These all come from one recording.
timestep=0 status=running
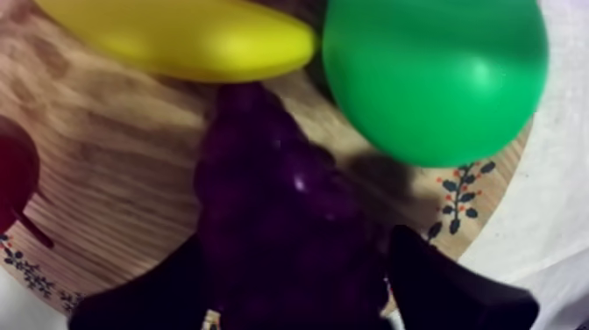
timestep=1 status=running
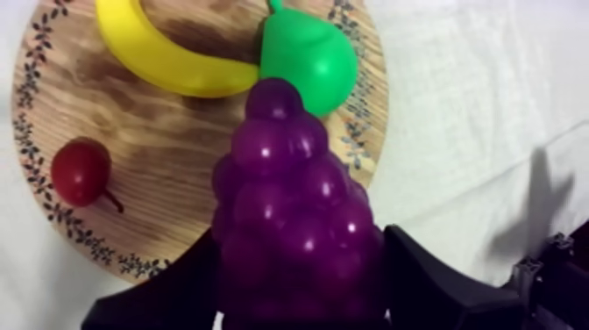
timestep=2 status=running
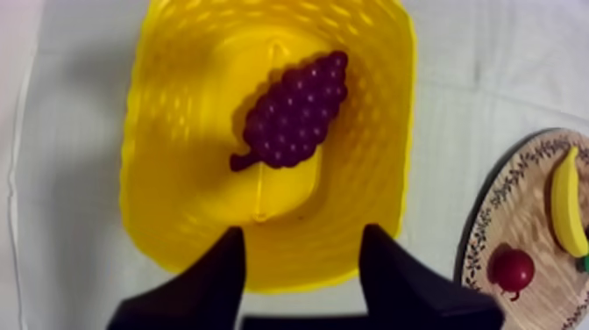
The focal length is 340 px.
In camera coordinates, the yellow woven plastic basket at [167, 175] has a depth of 10 inches.
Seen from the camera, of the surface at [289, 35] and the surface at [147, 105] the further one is the surface at [289, 35].
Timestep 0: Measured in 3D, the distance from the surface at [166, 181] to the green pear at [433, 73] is 5 inches.
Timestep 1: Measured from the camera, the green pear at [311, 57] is 8 inches away.
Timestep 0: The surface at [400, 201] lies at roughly 6 inches from the camera.
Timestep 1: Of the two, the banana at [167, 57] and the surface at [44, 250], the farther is the surface at [44, 250].
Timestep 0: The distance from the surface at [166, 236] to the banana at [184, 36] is 4 inches.
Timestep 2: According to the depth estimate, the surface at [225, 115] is 12 inches from the camera.
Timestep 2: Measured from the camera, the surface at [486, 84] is 13 inches away.
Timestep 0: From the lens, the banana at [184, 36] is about 3 inches away.
